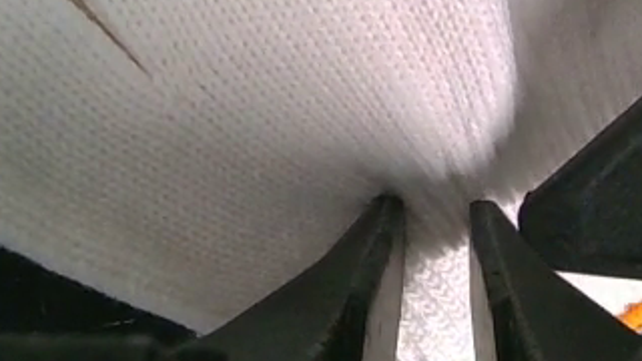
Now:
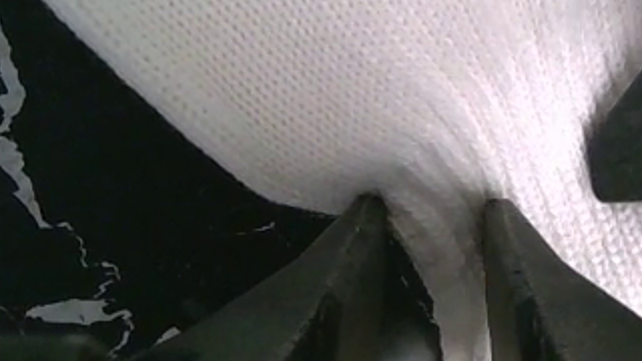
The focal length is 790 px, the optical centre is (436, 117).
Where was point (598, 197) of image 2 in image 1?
moved
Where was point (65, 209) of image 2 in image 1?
out of view
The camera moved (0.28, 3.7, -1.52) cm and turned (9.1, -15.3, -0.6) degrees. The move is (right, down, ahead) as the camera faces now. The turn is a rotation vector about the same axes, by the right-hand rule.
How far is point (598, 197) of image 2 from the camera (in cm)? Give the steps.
Match in image 1: it moved, so can't triangulate
Depth by eye ≈ 14.2 cm
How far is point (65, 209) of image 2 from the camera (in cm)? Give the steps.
Match in image 1: out of view, so can't triangulate
Depth by eye ≈ 13.3 cm
